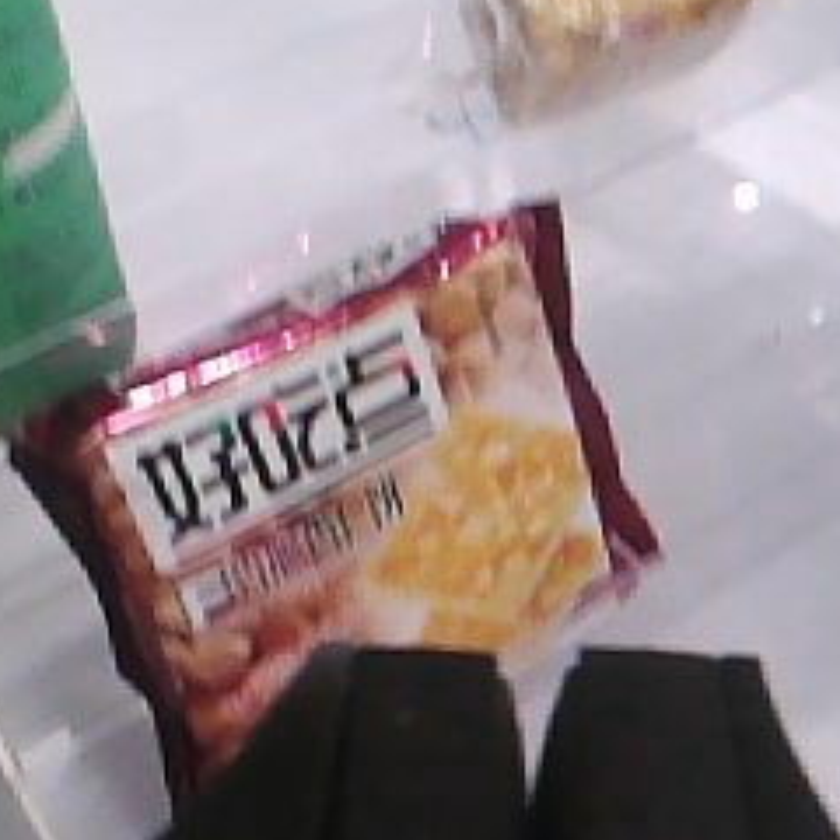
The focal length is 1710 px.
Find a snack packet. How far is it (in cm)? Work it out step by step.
Location: (376, 460)
Edges: (106, 613), (592, 388)
Size in pixels = sqrt((592 - 106)^2 + (613 - 388)^2) = 536 px
Actual size: about 13.3 cm
Distance from the camera = focal length * actual size / size in pixels = 1710 * 13.3 / 536 = 42.4 cm
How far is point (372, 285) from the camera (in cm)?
40.4
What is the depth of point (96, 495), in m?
0.370
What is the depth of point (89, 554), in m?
0.378
